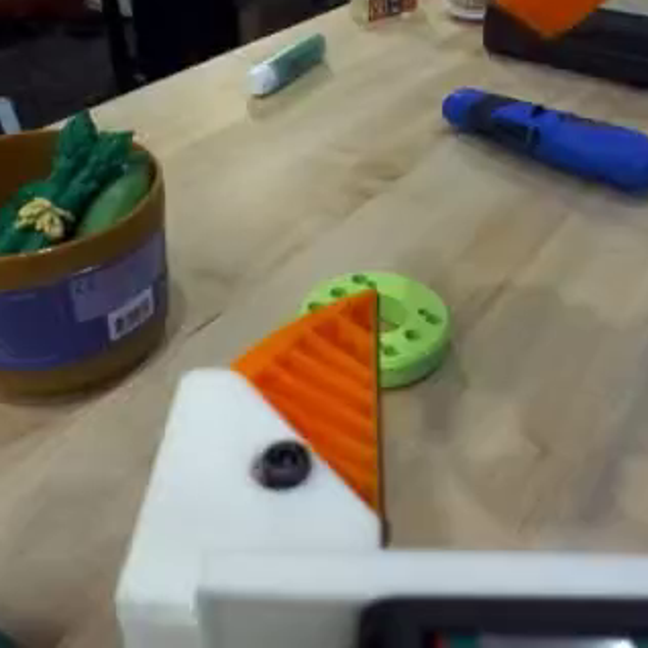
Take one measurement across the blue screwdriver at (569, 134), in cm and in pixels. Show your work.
Actual size ~ 4.2 cm
Opposite edges: (559, 167), (575, 117)
Size in pixels = sqrt((575 - 559)**2 + (167 - 117)**2) = 52 px
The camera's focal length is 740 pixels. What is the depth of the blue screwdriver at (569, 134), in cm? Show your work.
Distance = focal length * actual size / size in pixels = 740 * 4.2 / 52 = 59.8 cm
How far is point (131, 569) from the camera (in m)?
0.13
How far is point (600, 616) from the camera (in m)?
0.11
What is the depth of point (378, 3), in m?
0.94
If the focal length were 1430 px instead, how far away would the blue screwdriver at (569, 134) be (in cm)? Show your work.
Distance = focal length * actual size / size in pixels = 1430 * 4.2 / 52 = 115.5 cm
